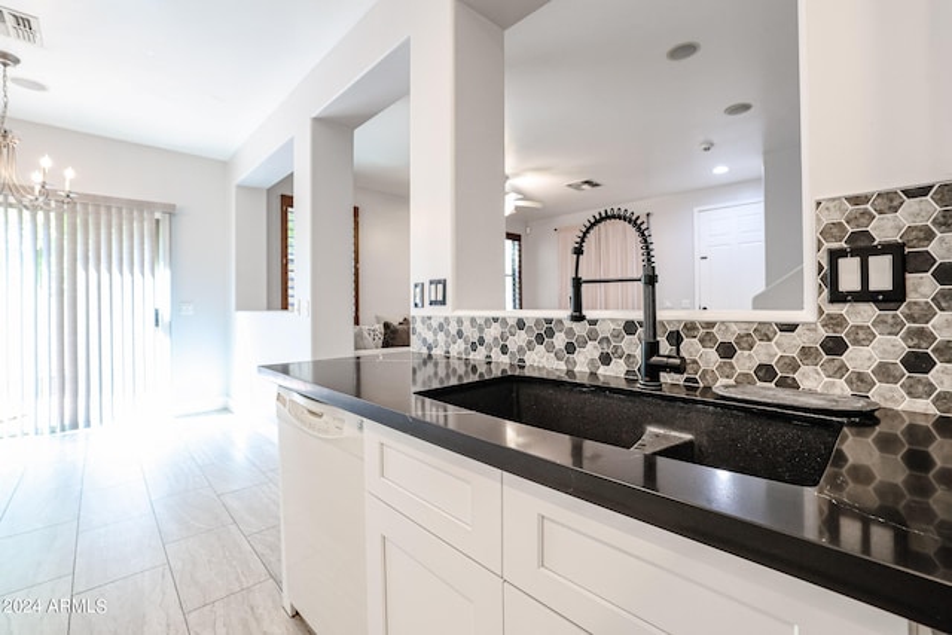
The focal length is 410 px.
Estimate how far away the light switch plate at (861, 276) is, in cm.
80.5
